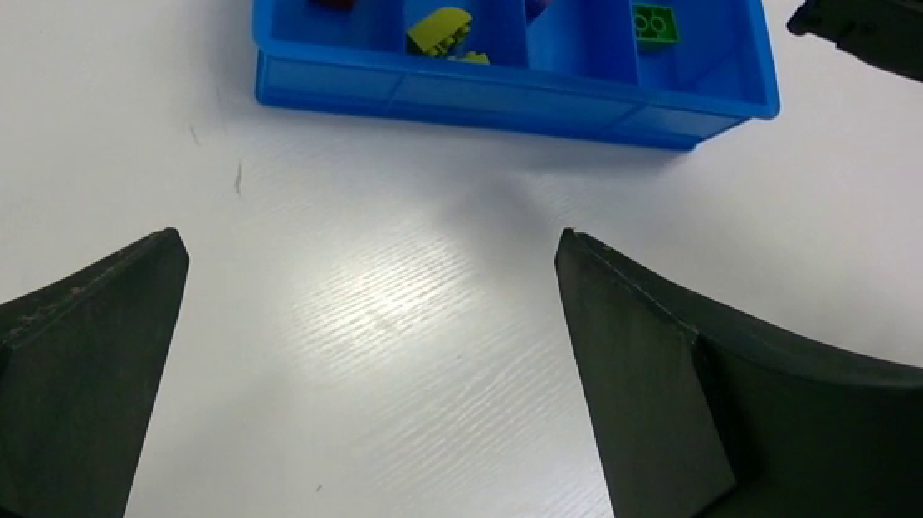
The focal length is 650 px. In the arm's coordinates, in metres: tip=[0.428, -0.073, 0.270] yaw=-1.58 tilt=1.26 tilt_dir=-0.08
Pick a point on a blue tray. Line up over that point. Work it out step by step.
Blue tray: pixel (533, 92)
Spot straight below the gripper: (293, 357)
Error right in the picture: about 0.136 m
Error up in the picture: about 0.153 m
Picture right, in the arm's axes = (cos(yaw), sin(yaw)) = (cos(-1.58), sin(-1.58)) = (-0.009, -1.000)
Picture up, in the arm's axes = (-sin(yaw), cos(yaw)) = (1.000, -0.009)
Move = error right * picture right + error up * picture up = 0.136 * (-0.009, -1.000) + 0.153 * (1.000, -0.009) = (0.152, -0.137) m
Target = tip + move = (0.428, -0.073) + (0.152, -0.137) = (0.580, -0.210) m
Distance to move = sqrt(0.152^2 + (-0.137)^2) = 0.205 m
Lined up before the move (within 0.02 m)? 0.205 >= 0.02, so no
